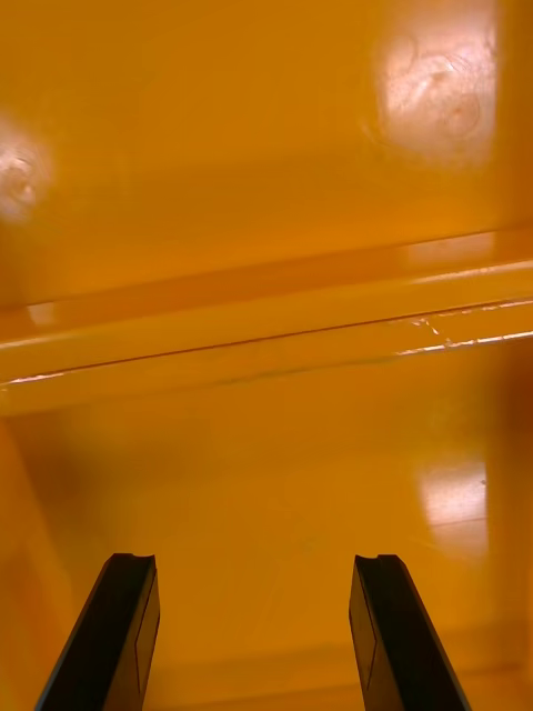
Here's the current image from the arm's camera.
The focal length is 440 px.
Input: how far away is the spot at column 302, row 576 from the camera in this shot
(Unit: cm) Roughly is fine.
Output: Approximately 28 cm.
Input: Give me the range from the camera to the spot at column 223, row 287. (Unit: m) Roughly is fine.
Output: Approximately 0.19 m.
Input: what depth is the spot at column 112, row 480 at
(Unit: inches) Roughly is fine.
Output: Approximately 10 in.
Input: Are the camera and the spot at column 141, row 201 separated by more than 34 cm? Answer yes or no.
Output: No.
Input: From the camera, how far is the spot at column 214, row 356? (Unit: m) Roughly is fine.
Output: Approximately 0.17 m.
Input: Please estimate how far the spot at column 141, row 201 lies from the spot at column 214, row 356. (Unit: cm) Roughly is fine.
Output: Approximately 10 cm.
